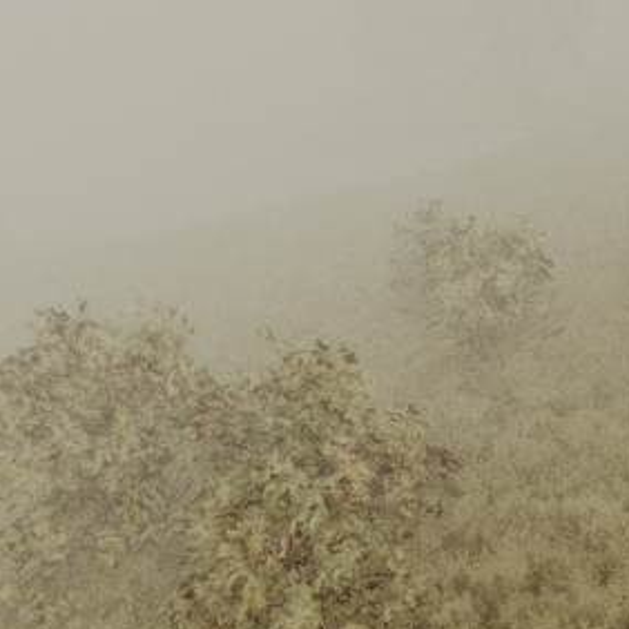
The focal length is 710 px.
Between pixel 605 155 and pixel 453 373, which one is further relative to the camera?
pixel 605 155

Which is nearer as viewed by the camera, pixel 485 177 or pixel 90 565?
pixel 90 565

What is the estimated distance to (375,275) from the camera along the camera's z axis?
18476mm

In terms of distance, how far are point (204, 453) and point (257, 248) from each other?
1588 cm

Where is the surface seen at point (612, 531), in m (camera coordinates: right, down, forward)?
(3.22, 2.30, 7.52)

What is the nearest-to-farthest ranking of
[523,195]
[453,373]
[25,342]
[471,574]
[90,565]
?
[471,574] < [90,565] < [453,373] < [25,342] < [523,195]

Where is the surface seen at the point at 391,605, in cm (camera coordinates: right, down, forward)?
(73, 259, 657)

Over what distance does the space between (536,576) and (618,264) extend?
31.3ft

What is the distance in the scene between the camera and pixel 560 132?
31456mm

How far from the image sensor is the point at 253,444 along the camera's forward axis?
8.68 m

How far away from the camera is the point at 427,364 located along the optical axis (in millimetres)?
12522

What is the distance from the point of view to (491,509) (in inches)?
336

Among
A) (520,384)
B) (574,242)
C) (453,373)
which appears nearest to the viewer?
(520,384)

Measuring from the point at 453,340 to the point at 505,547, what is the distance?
6.67m

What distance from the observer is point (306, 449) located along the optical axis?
8.52 metres

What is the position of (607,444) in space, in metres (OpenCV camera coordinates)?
(3.67, 1.60, 8.65)

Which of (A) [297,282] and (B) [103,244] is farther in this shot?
(B) [103,244]
